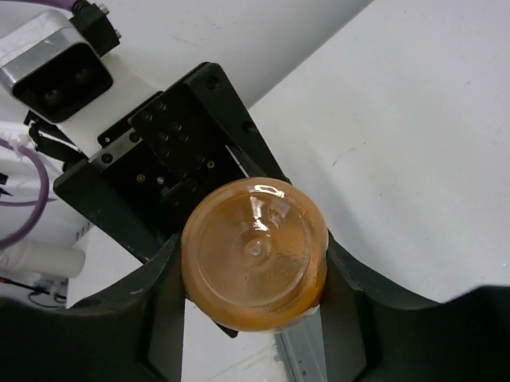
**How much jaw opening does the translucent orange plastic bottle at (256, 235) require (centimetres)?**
5.5 centimetres

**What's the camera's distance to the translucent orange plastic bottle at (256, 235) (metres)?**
0.130 metres

